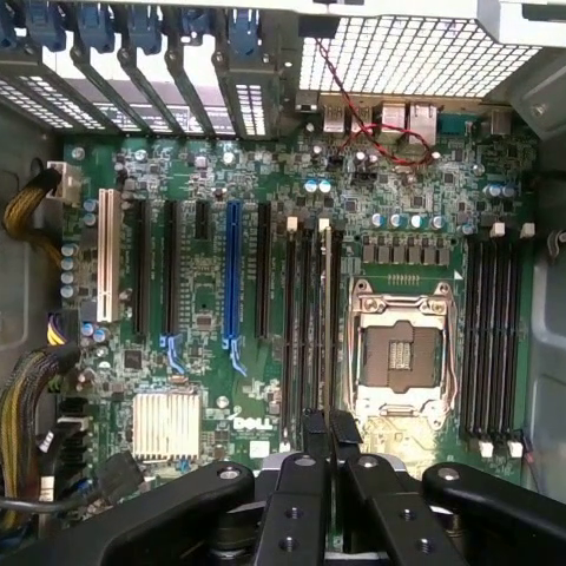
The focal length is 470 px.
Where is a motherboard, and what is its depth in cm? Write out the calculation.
Pixel: (249, 285)
Endpoints: (62, 296), (530, 298)
Size in the image = sqrt((530 - 62)^2 + (298 - 296)^2) = 468 px
Physical size ≈ 31.8 cm
Distance from the camera = focal length * physical size / size in the image = 470 * 31.8 / 468 = 31.9 cm
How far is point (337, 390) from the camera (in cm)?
32.0
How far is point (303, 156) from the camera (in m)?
0.31
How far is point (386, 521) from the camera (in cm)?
8.1
